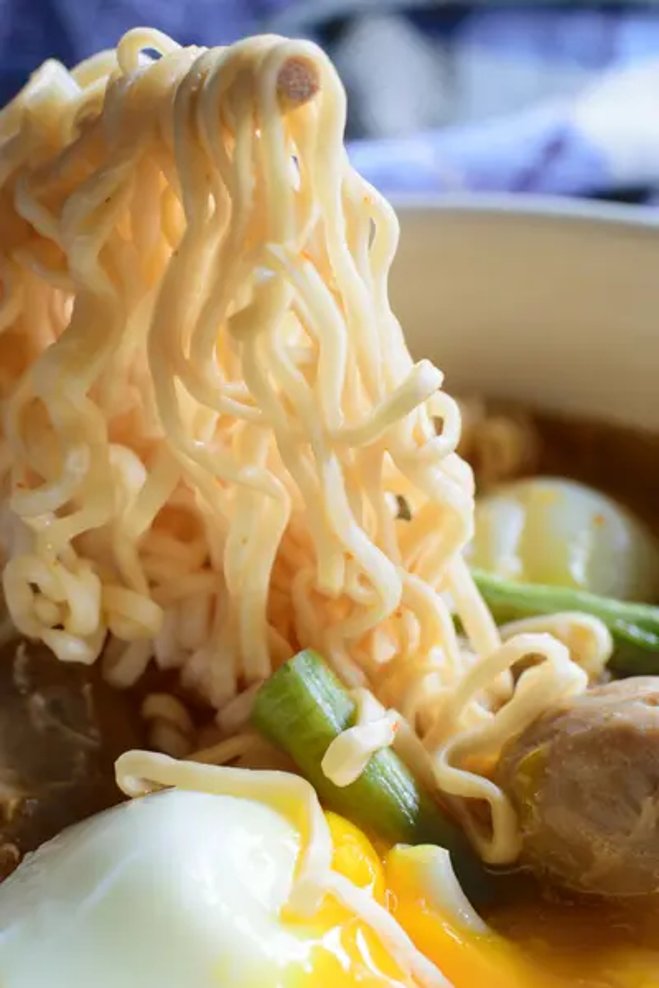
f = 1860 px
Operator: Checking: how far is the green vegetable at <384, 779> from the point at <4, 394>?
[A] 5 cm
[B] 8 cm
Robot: B
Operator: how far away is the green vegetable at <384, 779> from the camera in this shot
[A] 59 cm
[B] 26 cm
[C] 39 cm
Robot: B
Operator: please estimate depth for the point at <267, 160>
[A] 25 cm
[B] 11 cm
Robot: A
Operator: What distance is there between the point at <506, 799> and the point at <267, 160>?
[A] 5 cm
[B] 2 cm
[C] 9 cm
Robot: C
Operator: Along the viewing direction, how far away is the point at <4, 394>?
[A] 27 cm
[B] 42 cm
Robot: A
